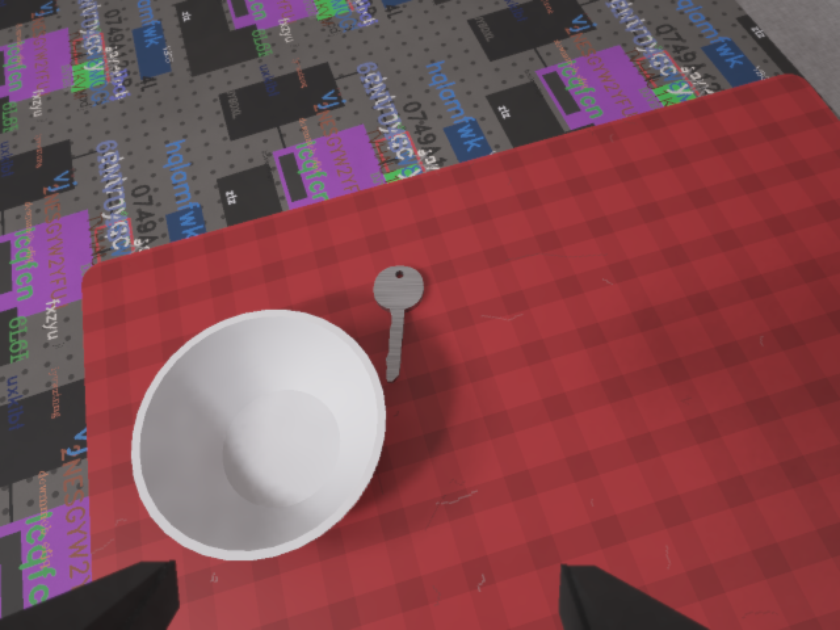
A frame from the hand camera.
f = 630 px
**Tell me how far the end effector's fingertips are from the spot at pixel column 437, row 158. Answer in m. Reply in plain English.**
Distance from the fingertips to the spot at pixel column 437, row 158: 0.255 m.

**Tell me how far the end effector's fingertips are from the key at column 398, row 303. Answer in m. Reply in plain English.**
Distance from the fingertips to the key at column 398, row 303: 0.186 m.

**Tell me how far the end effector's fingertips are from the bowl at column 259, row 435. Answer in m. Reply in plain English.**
Distance from the fingertips to the bowl at column 259, row 435: 0.167 m.

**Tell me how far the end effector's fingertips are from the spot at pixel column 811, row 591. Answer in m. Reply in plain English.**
Distance from the fingertips to the spot at pixel column 811, row 591: 0.196 m.

